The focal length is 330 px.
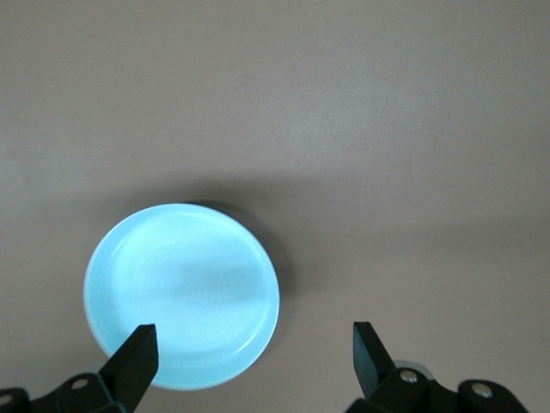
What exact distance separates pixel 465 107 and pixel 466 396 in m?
0.286

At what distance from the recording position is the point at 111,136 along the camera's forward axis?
31.1 centimetres

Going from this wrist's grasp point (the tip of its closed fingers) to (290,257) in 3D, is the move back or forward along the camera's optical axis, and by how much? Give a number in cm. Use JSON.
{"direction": "forward", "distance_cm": 16.6}

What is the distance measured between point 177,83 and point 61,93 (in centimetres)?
10.9

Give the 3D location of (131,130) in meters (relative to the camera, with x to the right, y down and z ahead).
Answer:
(-0.137, -0.073, 0.310)

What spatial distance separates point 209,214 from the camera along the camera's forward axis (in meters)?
0.318

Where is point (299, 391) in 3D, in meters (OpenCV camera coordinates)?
(0.024, 0.195, 0.351)

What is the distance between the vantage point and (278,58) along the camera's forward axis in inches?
11.82

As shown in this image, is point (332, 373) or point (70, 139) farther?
point (332, 373)

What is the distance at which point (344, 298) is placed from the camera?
13.20 inches

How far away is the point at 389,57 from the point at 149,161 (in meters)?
0.243

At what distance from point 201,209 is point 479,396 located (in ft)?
0.855

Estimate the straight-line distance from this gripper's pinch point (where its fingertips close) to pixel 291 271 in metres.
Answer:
0.170

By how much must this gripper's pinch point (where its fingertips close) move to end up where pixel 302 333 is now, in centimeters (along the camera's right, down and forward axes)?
(3.7, 6.9, 17.7)

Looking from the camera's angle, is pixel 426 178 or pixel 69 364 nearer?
pixel 426 178

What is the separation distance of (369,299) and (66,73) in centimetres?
36.1

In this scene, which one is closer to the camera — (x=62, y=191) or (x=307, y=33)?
(x=307, y=33)

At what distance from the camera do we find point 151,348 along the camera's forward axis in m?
0.143

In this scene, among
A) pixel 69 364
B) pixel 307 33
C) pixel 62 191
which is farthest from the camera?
pixel 69 364

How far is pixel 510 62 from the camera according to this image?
0.300 m

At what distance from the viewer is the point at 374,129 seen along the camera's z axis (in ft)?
1.017

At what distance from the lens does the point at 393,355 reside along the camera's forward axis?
1.133 ft

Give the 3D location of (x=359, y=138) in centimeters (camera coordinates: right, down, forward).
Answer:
(7.7, -6.5, 31.1)

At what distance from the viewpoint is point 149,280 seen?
33.2 centimetres

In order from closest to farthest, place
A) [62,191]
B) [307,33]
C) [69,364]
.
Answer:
[307,33] < [62,191] < [69,364]

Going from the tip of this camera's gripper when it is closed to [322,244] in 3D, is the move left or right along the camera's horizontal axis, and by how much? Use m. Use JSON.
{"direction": "right", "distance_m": 0.055}

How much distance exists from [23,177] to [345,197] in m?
0.310
